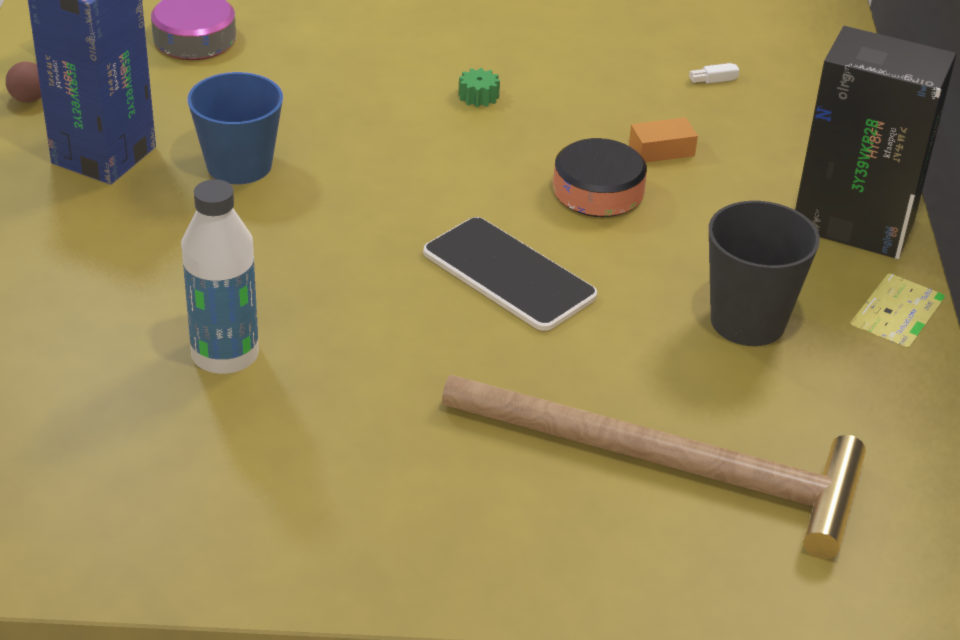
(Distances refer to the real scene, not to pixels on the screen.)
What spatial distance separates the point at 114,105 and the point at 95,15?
0.323ft

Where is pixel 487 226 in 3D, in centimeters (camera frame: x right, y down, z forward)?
(0.7, -8.4, 156.3)

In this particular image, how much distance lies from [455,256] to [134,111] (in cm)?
33.2

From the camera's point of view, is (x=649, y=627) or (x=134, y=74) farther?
(x=134, y=74)

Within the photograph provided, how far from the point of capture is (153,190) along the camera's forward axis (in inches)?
62.90

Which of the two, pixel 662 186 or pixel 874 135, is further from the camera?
pixel 662 186

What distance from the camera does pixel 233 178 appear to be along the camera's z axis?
1604 millimetres

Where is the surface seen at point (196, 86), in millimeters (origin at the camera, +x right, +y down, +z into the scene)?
(-260, -214, 1596)

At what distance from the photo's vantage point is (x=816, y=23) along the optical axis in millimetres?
1878

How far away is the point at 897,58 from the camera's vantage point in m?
1.482

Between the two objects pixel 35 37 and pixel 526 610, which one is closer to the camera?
pixel 526 610

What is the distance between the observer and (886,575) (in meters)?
1.272

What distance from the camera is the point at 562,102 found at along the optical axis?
173.8 centimetres

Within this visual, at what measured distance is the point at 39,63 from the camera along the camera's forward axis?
61.07 inches

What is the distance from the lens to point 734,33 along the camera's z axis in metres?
1.855

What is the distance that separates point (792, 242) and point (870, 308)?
0.104 meters

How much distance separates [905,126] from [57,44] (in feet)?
2.418
